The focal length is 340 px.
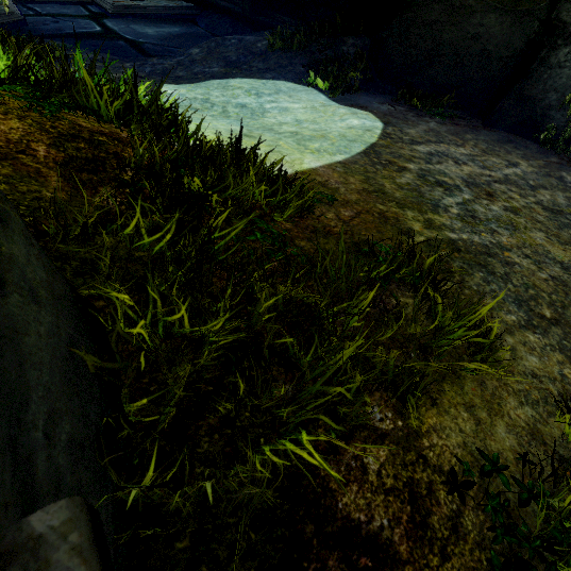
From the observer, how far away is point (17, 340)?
0.86m

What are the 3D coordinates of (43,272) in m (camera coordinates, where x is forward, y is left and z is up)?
(1.12, 0.77, 0.05)

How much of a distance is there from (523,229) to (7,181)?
4201mm

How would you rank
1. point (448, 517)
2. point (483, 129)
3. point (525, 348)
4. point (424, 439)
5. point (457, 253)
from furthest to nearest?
1. point (483, 129)
2. point (457, 253)
3. point (525, 348)
4. point (424, 439)
5. point (448, 517)

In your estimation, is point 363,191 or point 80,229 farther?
point 363,191

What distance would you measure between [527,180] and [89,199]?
525 cm

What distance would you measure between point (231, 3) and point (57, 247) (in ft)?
46.0

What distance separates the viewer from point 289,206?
250cm

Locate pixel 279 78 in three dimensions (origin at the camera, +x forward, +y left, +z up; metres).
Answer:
(7.04, 0.12, 4.46)

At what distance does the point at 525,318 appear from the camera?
2369mm

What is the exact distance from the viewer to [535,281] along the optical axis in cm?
274

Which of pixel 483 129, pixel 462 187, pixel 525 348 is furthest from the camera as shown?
pixel 483 129

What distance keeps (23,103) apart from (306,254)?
213 centimetres

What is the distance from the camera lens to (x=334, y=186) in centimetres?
327

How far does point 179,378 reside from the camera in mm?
1310

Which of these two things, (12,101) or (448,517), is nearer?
(448,517)

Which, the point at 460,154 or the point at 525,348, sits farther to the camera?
the point at 460,154

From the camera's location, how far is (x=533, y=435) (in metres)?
1.72

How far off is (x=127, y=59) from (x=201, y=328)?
9854 millimetres

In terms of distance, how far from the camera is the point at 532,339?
7.30 feet

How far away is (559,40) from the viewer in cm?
459

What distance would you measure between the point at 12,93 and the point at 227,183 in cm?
180

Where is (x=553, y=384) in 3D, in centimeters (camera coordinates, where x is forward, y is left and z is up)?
(199, -159, -58)
